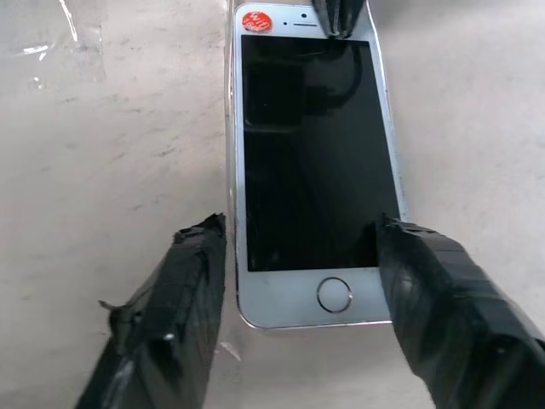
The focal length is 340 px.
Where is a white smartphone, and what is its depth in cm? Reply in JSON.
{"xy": [317, 263], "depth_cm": 10.0}
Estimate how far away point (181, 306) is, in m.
0.06
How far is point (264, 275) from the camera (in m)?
0.10
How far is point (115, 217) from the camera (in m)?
0.11
